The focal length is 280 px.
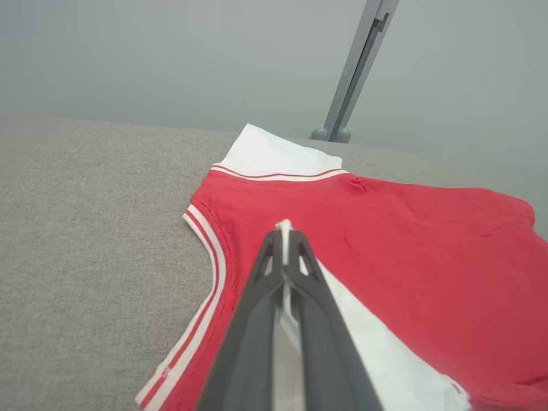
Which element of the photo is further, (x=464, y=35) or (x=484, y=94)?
(x=484, y=94)

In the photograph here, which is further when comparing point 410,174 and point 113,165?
point 410,174

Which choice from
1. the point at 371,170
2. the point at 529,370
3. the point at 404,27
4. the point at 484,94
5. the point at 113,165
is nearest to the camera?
the point at 529,370

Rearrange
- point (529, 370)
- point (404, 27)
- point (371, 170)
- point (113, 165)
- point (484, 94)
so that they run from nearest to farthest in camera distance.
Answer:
point (529, 370)
point (113, 165)
point (371, 170)
point (404, 27)
point (484, 94)

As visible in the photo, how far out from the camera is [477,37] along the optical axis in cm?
60.2

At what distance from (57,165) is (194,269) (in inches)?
7.44

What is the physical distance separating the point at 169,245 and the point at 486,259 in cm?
31.8

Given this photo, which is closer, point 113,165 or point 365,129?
point 113,165

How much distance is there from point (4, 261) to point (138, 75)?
489mm

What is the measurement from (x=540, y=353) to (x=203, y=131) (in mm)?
439

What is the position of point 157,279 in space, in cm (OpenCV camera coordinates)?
(-8.6, 5.6, 21.1)

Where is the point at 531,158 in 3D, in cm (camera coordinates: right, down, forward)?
(88.5, -16.3, 89.0)

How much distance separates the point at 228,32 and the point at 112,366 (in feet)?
1.878

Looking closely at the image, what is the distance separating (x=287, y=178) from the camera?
31.4cm

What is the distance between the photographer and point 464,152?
0.838 m

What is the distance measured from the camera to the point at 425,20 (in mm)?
572

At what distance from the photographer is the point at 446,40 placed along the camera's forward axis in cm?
60.3

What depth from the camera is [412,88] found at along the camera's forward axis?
2.230ft

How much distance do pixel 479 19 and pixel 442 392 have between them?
0.744 m

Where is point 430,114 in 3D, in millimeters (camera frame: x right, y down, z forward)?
(421, -247, 735)

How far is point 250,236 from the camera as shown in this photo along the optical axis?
229 mm

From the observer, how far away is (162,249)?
231 millimetres

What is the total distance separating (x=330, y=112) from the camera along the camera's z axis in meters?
0.697
